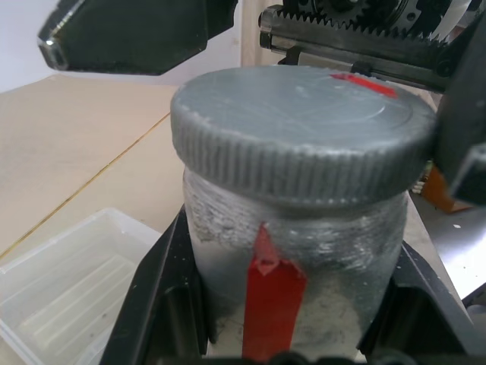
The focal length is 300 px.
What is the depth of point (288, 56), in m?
0.105
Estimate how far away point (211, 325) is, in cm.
6.7
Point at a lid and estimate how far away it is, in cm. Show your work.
Position in the image: (252, 146)
Endpoints: (171, 119), (429, 151)
Apparent span = sqrt((429 - 171)^2 + (151 - 119)^2) = 260 px
Real span ≈ 4.7 cm
Distance = focal length * real span / apparent span = 300 * 4.7 / 260 = 5.4 cm
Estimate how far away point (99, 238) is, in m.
0.251
